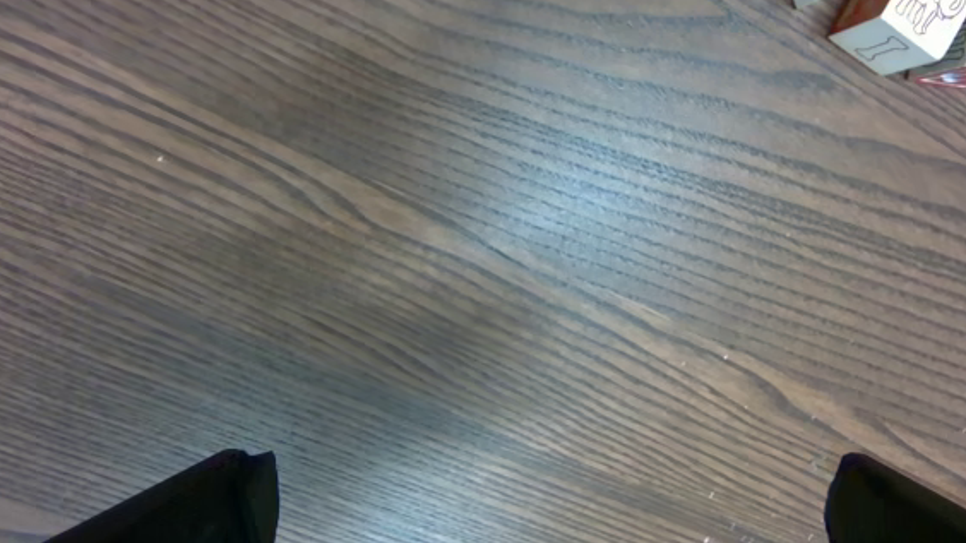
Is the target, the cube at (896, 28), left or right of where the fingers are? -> Right
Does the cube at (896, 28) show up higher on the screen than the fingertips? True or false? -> True
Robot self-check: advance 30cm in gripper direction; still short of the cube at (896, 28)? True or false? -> False
